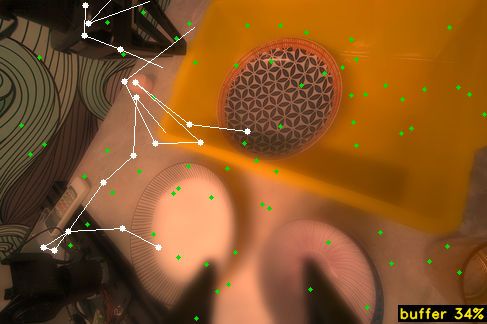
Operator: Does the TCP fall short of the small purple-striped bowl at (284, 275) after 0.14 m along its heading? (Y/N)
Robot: N.
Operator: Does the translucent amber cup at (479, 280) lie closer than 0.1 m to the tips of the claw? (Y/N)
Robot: N.
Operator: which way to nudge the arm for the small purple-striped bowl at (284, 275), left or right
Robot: right
